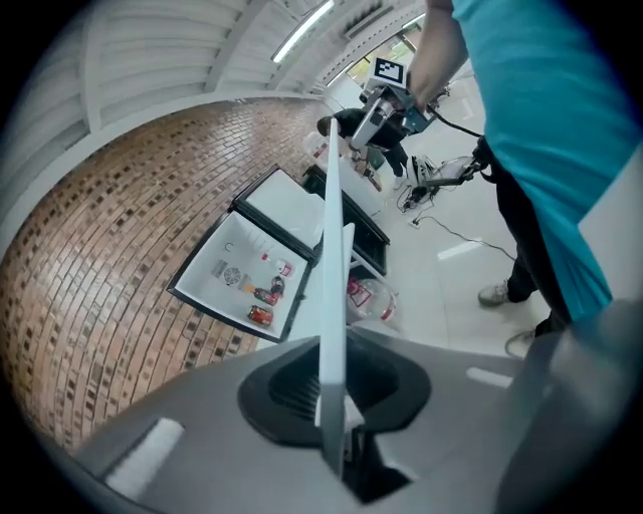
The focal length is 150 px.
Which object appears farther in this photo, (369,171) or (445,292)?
(369,171)

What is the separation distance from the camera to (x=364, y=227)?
4.435ft

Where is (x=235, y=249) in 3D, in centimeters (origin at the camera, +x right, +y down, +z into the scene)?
(-45.3, -2.5, 71.5)

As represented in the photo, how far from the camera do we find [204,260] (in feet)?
1.71

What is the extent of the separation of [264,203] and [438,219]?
1399 mm

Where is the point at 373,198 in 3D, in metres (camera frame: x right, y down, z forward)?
(0.614, -0.699, 1.771)

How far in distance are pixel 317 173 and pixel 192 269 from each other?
3.320 feet

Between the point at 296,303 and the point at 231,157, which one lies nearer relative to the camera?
the point at 296,303

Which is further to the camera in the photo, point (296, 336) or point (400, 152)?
point (400, 152)

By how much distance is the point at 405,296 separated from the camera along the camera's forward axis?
3.383ft

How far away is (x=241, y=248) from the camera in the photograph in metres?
0.74

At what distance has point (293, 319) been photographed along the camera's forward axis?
2.043 feet

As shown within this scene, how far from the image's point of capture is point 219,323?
0.67 meters

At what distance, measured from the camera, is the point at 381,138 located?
24.2cm

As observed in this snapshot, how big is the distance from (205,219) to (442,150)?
2.73 m

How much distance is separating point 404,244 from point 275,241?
3.832 ft

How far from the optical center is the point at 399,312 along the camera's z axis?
3.247 feet

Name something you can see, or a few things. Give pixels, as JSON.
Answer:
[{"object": "shelf", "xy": [329, 270]}]
